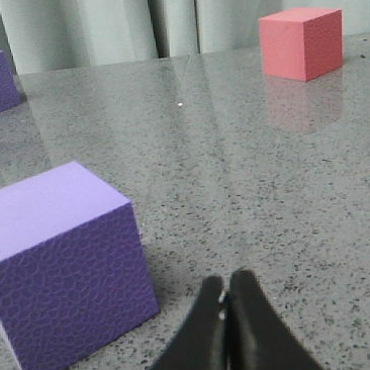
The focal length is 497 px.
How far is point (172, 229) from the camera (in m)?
0.293
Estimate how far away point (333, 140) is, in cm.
37.6
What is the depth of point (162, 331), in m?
0.221
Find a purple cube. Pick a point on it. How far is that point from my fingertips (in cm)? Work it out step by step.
Where the fingertips would meet: at (237, 312), depth ~ 11.7 cm
Purple cube: at (57, 263), depth ~ 19.1 cm
Ahead = object depth - fingertip depth = 19.1 - 11.7 = 7.4 cm
Right of the fingertips ~ -6.7 cm
Down from the fingertips ~ 0.2 cm
Total distance = sqrt(ahead**2 + right**2 + down**2) = sqrt(7.4**2 + (-6.7)**2 + 0.2**2) = 10.0 cm
